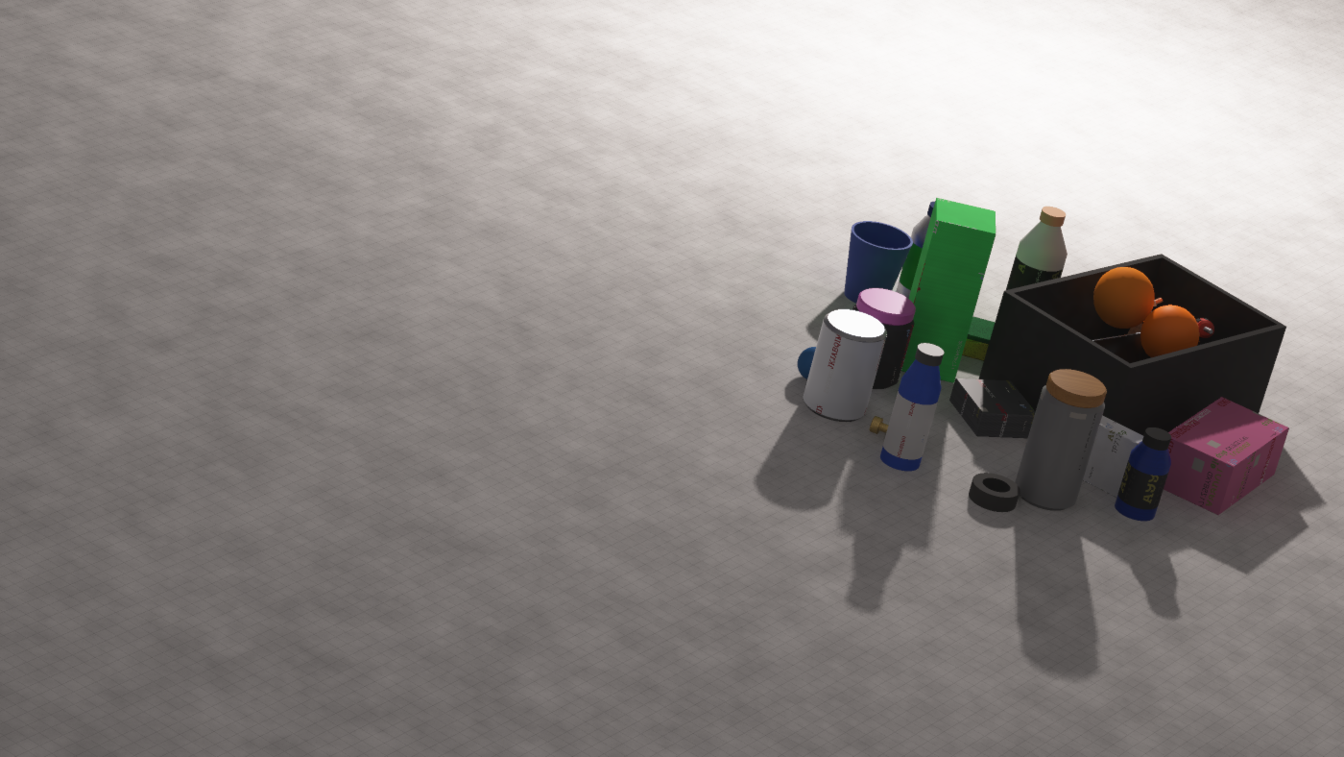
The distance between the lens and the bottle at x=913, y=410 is 4.37 metres.
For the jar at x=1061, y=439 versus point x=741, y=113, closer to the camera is the jar at x=1061, y=439.
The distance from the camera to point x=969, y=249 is 4.56 metres.
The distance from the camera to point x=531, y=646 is 3.88 metres.
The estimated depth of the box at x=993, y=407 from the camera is 4.53 metres.
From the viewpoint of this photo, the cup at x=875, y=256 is 4.74 metres away.
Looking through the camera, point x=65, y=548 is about 3.85 metres away.
